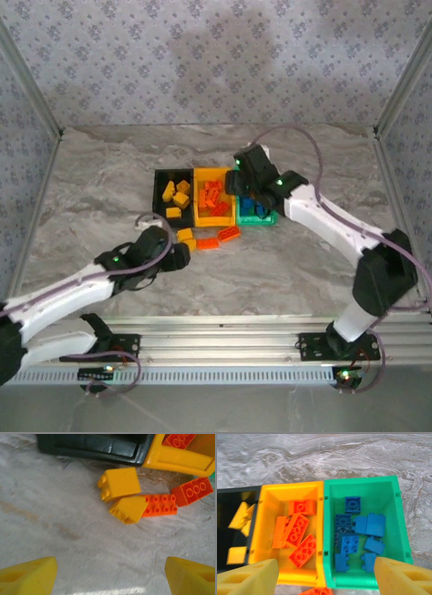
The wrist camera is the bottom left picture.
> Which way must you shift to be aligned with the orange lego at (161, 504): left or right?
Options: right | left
right
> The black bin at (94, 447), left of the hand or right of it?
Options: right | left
left
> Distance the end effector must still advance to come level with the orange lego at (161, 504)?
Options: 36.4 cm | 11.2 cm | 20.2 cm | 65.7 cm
11.2 cm
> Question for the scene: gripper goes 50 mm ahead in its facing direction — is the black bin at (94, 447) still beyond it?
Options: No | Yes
Yes
